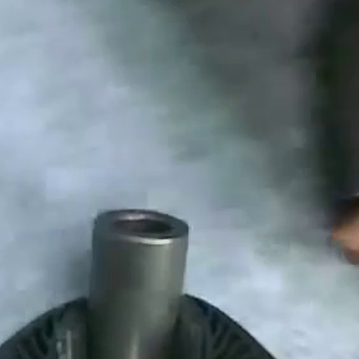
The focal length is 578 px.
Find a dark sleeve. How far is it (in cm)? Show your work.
Location: (138, 286)
Opposite edges: (86, 305), (177, 311)
Size in pixels = √((177 − 86)² + (311 − 305)²) = 91 px
Real size ≈ 1.8 cm
Depth = focal length × real size ÷ size in pixels = 578 × 1.8 ÷ 91 = 11.4 cm
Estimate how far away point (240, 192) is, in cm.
13.4
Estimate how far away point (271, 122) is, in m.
0.132
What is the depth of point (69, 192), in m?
0.130
